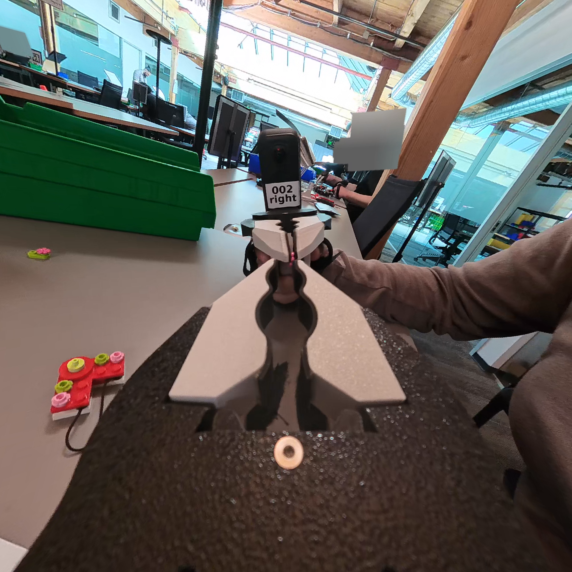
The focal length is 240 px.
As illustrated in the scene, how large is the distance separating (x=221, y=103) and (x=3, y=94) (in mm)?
1131

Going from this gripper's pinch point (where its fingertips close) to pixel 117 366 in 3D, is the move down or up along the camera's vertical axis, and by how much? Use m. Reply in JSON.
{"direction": "down", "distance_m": 0.068}

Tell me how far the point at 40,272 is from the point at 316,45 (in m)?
6.60

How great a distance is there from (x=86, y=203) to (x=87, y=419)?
0.27 meters

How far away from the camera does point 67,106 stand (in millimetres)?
1459

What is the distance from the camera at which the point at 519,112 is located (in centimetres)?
354.5

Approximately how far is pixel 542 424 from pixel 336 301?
25.3cm

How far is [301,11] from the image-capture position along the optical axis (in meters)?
4.42

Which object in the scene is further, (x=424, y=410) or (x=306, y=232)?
(x=306, y=232)

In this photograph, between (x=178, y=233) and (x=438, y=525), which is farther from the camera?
(x=178, y=233)

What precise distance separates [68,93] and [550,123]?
25.416ft

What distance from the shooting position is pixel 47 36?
4084 millimetres

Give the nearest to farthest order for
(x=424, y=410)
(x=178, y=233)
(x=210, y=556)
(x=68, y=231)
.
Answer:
1. (x=210, y=556)
2. (x=424, y=410)
3. (x=68, y=231)
4. (x=178, y=233)

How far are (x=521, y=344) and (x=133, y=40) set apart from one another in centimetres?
787.2

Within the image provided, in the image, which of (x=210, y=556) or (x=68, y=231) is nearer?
(x=210, y=556)

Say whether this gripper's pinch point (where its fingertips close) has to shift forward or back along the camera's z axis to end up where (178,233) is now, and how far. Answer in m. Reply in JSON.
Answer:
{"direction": "forward", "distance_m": 0.204}

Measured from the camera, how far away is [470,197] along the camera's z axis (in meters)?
3.90

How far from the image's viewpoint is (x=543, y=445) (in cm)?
19.8

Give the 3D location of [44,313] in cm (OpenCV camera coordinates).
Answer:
(-18.7, 2.1, 18.6)

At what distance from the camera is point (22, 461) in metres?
0.12

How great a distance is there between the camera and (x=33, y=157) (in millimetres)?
251

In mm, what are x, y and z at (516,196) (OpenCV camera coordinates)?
(2152, -834, 2244)

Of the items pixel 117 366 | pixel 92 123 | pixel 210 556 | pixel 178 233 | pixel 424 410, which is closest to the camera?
pixel 210 556

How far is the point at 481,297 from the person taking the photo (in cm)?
31.8

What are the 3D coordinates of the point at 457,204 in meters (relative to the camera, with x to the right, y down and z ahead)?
(2.876, -1.369, 4.019)

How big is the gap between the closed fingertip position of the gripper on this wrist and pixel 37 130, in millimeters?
298

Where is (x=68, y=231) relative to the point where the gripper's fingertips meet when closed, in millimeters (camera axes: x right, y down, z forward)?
(-263, -51, 138)
